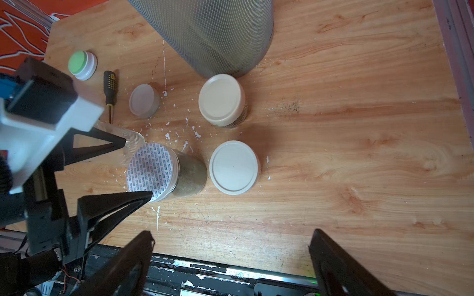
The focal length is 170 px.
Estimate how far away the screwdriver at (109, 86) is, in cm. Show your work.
True size ≈ 11.4 cm
Endpoints: (109, 70), (111, 113)
Size in pixels = √((111 - 109)² + (113 - 70)²) = 43 px
Depth = focal length × true size / size in pixels = 170 × 11.4 / 43 = 45.1 cm
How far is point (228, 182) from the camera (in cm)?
25.9
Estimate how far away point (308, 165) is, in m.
0.301
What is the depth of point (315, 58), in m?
0.332
